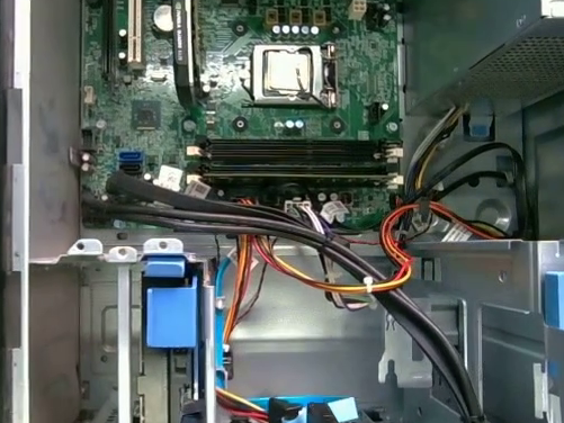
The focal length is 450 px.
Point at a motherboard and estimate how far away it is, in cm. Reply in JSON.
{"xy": [236, 82], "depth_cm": 34.0}
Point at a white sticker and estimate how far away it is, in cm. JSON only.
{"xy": [169, 179], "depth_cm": 26.8}
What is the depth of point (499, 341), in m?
0.227
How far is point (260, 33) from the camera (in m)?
0.342
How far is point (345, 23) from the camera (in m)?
0.345
